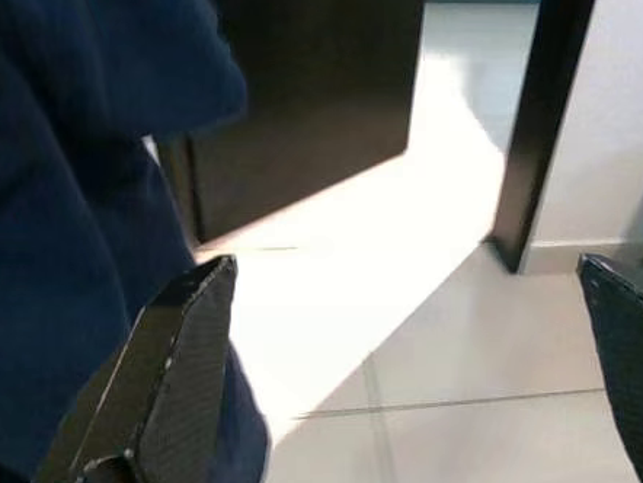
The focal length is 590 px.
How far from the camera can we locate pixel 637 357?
88mm

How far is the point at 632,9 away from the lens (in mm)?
942

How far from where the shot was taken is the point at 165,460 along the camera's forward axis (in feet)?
0.25

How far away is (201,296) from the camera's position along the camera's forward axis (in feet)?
0.31

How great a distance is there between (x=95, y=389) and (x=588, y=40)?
3.552ft

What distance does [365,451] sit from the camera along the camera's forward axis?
1005 mm

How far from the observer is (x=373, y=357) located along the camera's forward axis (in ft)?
3.66

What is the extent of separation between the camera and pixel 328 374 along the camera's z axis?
3.582 feet

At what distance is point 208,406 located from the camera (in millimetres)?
93

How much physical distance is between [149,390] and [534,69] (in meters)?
1.16

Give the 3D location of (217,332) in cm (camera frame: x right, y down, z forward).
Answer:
(-1.7, 1.5, 10.0)

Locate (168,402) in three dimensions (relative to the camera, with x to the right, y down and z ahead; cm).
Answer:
(-2.0, 2.0, 7.9)

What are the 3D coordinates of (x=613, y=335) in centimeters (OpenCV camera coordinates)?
(4.9, 1.6, 9.6)

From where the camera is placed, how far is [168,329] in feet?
0.28
